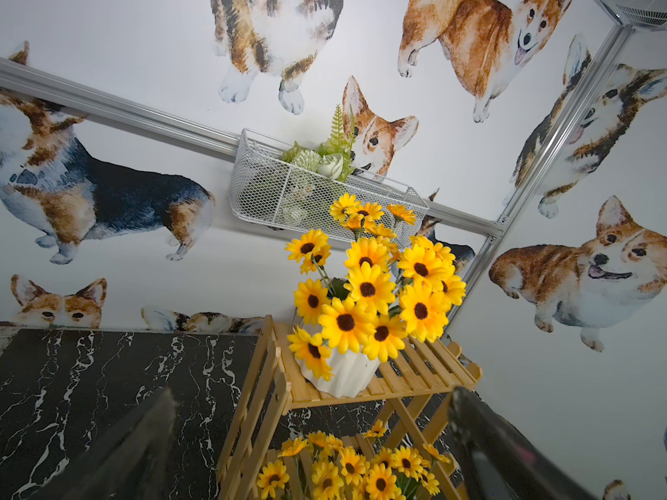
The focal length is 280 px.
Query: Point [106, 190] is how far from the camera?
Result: 45.3 centimetres
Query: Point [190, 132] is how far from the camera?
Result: 45.7 centimetres
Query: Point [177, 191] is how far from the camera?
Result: 50.2 centimetres
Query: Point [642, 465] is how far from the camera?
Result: 63.2 centimetres
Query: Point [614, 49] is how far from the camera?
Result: 72.7 centimetres
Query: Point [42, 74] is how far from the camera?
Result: 35.1 centimetres
